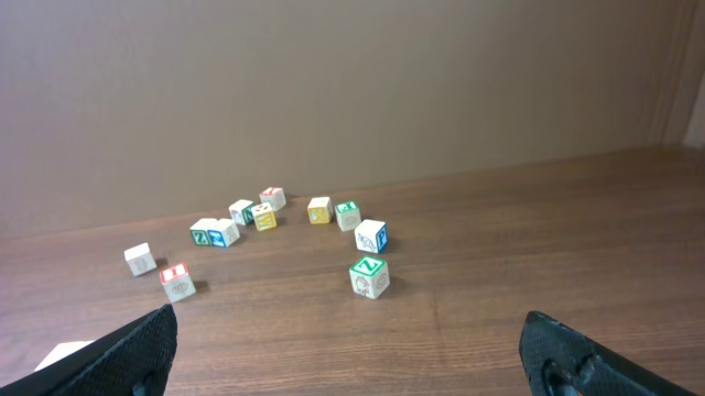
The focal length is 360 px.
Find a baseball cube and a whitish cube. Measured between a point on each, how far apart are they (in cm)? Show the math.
Baseball cube: at (370, 270), depth ≈ 37.1 cm
Whitish cube: at (370, 231), depth ≈ 44.3 cm
Difference in the image plane ≈ 3.3 cm
Depth difference = 44.3 − 37.1 = 7.2 cm
Distance = √(difference in the image plane² + depth difference²) = √(3.3² + 7.2²) = 7.9 cm
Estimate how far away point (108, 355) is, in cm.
6.9
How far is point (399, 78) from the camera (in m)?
0.558
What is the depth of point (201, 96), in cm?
57.3
